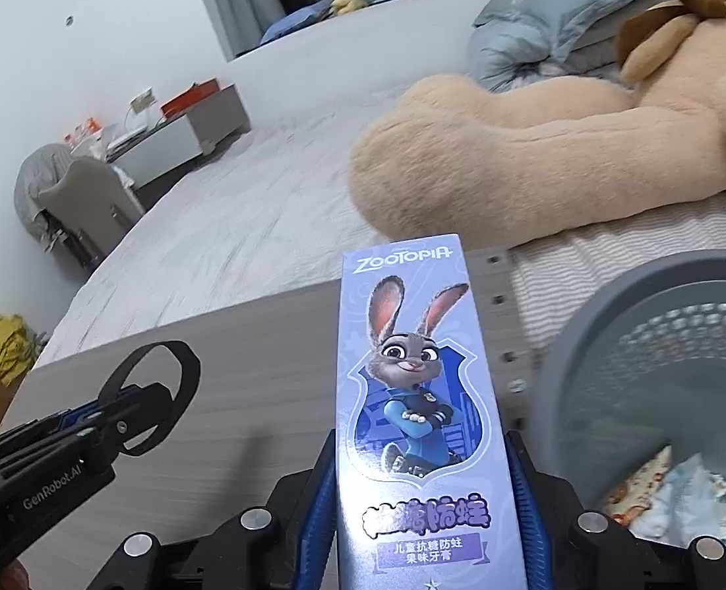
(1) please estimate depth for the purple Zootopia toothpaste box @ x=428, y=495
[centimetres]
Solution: 8.5 cm
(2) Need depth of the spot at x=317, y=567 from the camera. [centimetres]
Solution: 7.0 cm
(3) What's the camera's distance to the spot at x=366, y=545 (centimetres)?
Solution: 7.9 cm
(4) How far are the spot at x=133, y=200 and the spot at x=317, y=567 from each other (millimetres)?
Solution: 1691 mm
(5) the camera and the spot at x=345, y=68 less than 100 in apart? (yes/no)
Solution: yes
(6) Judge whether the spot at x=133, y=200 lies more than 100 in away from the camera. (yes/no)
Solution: no
